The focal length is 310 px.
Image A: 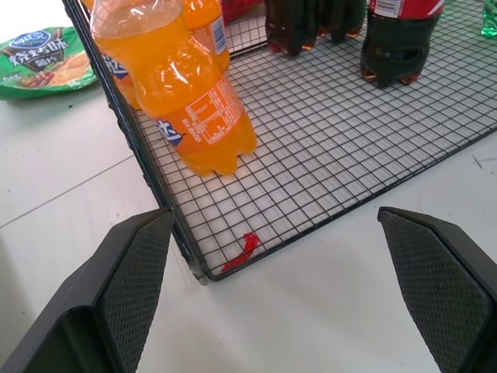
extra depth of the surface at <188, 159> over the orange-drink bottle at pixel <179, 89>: 1.6 inches.
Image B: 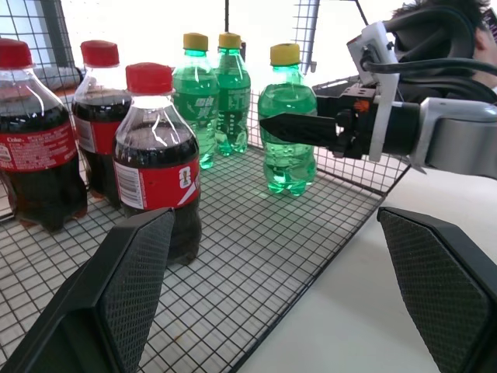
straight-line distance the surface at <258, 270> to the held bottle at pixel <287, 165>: 4.9 inches.
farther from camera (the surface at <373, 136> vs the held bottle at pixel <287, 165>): The held bottle at pixel <287, 165>.
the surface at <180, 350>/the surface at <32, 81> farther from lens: The surface at <32, 81>.
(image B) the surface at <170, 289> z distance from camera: 9.4 inches.
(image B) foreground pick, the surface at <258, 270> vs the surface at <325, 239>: The surface at <258, 270>.
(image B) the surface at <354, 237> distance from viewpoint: 12.1 inches.
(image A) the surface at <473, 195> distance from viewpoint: 8.2 inches.
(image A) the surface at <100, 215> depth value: 9.5 inches.
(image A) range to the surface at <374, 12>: 10.4 inches.
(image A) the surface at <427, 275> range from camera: 3.0 inches.
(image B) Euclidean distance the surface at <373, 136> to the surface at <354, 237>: 4.1 inches.
